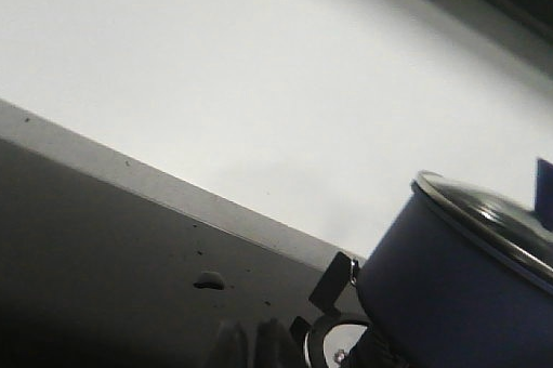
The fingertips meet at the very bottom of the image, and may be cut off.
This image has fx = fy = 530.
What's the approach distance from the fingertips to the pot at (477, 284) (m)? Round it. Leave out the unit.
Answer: 0.15
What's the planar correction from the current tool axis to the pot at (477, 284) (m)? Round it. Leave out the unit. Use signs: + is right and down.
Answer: (0.12, 0.07)
